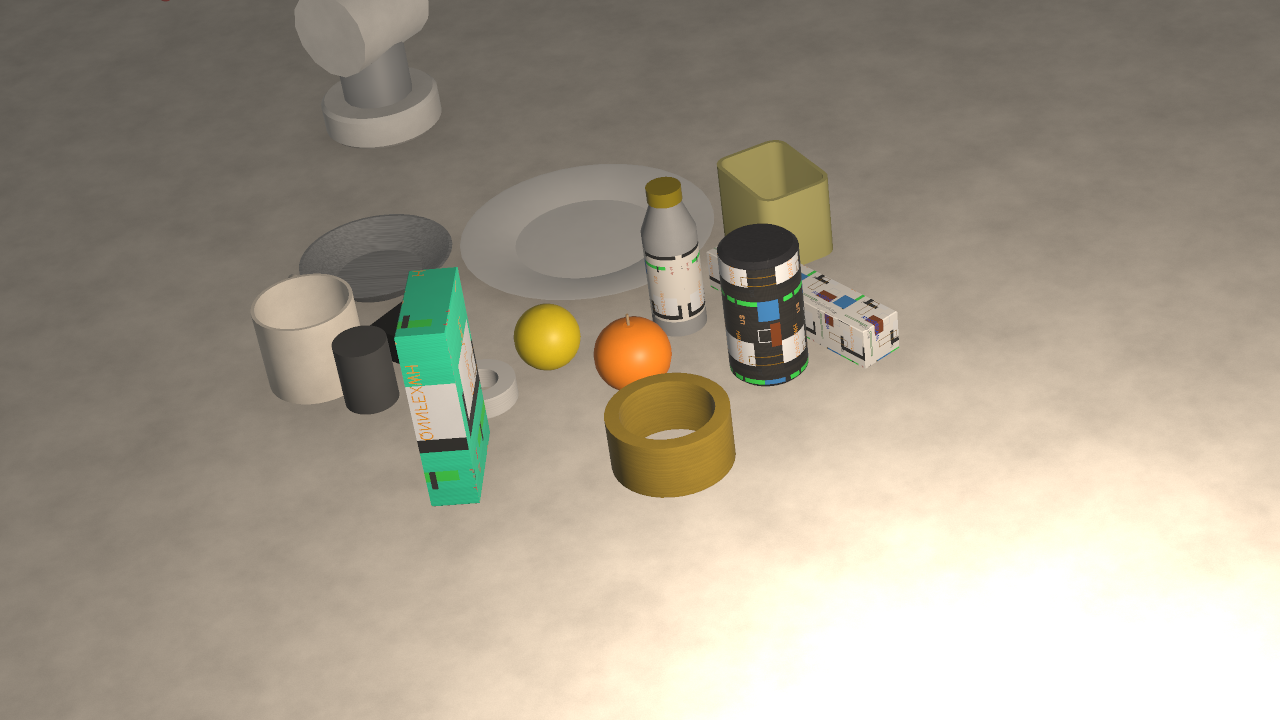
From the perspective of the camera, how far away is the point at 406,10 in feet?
6.953

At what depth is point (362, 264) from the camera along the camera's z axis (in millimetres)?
1968

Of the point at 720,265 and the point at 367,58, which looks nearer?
the point at 720,265

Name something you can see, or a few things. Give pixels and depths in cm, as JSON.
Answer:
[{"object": "mug", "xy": [306, 349], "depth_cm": 176.7}]

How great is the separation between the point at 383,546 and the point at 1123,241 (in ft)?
2.323

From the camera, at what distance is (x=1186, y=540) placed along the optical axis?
1530mm

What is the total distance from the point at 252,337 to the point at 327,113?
356 mm

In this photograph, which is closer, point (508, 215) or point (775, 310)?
point (775, 310)

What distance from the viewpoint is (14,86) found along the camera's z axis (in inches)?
93.63

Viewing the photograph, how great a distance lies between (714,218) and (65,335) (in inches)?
23.87

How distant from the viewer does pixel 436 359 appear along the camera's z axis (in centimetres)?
158.2

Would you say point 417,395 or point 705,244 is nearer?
point 417,395

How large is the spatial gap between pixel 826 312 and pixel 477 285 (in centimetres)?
34.7

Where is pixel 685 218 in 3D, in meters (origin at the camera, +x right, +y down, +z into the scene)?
(0.038, -0.118, 1.767)

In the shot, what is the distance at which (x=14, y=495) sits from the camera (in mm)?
1742

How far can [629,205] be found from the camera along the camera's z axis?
6.560 ft

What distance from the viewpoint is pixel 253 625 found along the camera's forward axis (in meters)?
1.573

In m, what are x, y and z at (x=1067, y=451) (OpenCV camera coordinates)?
(0.329, 0.070, 1.629)
